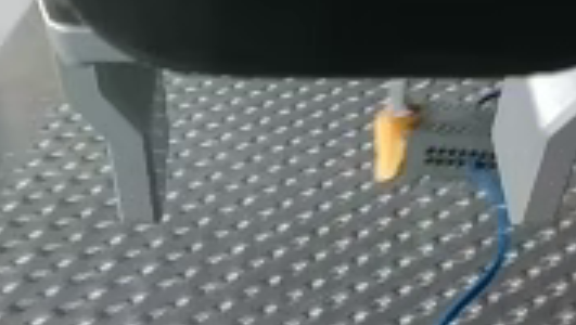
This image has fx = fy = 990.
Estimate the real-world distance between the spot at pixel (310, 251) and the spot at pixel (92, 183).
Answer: Around 12.6 centimetres, point to point.
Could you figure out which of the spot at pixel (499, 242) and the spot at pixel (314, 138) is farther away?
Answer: The spot at pixel (314, 138) is further.
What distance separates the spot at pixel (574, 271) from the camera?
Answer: Its depth is about 46.9 centimetres.
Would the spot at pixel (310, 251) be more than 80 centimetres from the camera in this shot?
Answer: no
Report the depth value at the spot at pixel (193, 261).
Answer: 46.7 centimetres or so.
